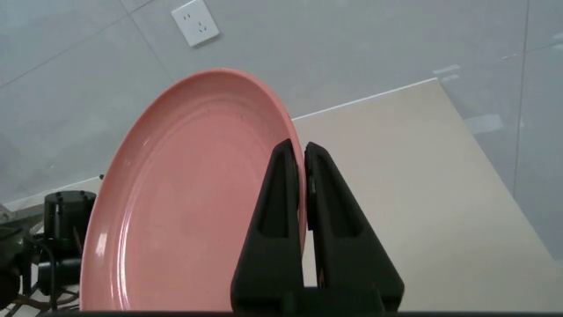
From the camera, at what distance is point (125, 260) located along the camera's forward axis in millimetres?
172

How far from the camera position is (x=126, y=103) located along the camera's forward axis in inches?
31.80

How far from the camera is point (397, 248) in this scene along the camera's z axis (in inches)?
14.51

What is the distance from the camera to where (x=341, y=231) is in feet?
0.269

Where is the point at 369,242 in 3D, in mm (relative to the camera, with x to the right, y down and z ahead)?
(25, 22, 76)

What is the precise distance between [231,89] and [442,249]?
0.330m

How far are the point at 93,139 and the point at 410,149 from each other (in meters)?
0.939

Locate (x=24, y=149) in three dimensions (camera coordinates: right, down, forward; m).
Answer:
(-0.892, -0.035, 1.002)

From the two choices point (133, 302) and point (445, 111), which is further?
point (445, 111)

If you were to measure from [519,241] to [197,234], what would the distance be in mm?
355

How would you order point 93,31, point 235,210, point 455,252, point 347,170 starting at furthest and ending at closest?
point 93,31, point 347,170, point 455,252, point 235,210

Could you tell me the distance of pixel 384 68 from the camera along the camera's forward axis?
64.1cm

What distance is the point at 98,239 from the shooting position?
0.177m

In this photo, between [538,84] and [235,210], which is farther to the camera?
[538,84]

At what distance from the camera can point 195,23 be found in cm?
62.4

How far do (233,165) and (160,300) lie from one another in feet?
0.272

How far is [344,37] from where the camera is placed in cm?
60.8

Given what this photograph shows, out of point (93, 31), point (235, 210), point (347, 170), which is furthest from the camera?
point (93, 31)

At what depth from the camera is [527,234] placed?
0.317 m

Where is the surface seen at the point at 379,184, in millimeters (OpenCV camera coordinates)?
(166, 41, 464)

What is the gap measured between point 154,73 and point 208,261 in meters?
0.698

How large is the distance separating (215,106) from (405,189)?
0.366 metres
